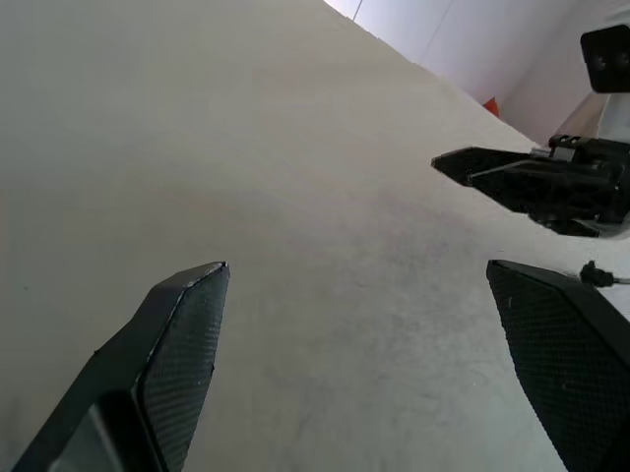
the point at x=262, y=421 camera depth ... 16.8 centimeters
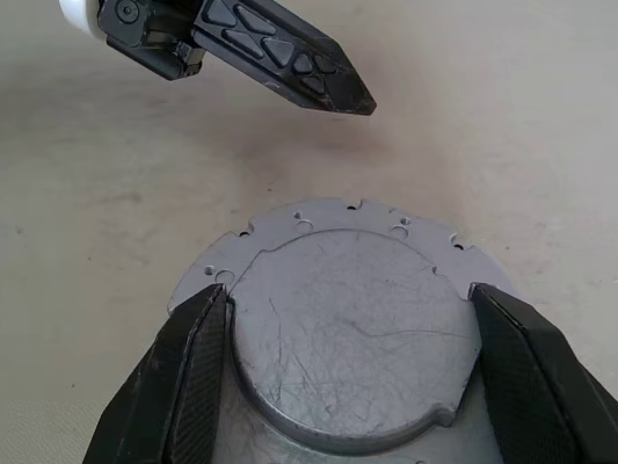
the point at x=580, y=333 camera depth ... 14.3 centimeters
